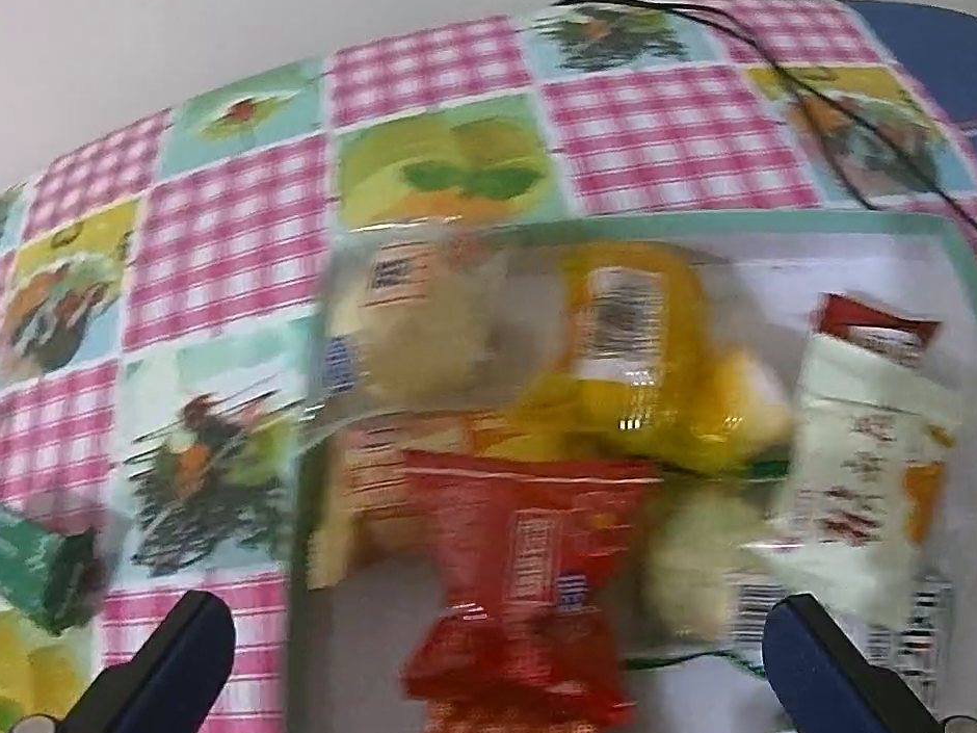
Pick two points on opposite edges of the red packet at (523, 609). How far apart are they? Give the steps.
Real size: about 7.0 cm
Endpoints: (519, 703), (531, 463)
Size in the image = sqrt((531 - 519)^2 + (703 - 463)^2) = 240 px
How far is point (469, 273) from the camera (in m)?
0.235
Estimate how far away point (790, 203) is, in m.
0.282
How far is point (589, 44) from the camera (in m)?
0.351
